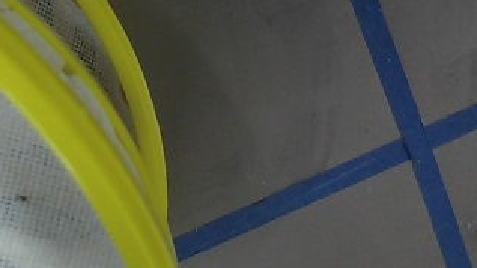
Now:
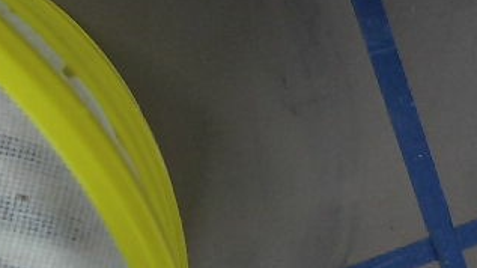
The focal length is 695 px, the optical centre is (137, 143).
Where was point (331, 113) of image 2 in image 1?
[304, 22]
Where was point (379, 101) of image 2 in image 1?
[349, 8]
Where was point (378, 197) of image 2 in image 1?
[352, 102]
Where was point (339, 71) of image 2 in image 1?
out of view
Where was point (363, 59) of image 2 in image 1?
out of view
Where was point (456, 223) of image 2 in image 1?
[426, 123]
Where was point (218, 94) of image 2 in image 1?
[197, 7]
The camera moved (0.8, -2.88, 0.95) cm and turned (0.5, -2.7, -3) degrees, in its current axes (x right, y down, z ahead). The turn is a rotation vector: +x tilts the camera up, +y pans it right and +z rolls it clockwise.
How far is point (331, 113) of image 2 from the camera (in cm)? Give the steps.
In image 1: (304, 22)
Lens distortion: small
With the camera's turn undone = (304, 22) rotated by (-0.5, 2.7, 3) degrees = (345, 37)
Disparity in y = 37 - 113 = -76 px
Pixels from centre = 37 - 143 = -106 px
Depth = (focal length · move down - pixels from centre · move ahead) / disparity = (695 · (-2.88) - (-106) · 0.95) / (-76) = (-2001.6 - (-100.7)) / (-76) = -1900.9 / (-76) = 25.0 cm
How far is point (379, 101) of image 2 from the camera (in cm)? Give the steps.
In image 1: (349, 8)
Lens distortion: small
With the camera's turn undone = (349, 8) rotated by (-0.5, 2.7, 3) degrees = (392, 24)
Disparity in y = 24 - 101 = -77 px
Pixels from centre = 24 - 143 = -119 px
Depth = (focal length · move down - pixels from centre · move ahead) / disparity = (695 · (-2.88) - (-119) · 0.95) / (-77) = (-2001.6 - (-113.05)) / (-77) = -1888.55 / (-77) = 24.5 cm
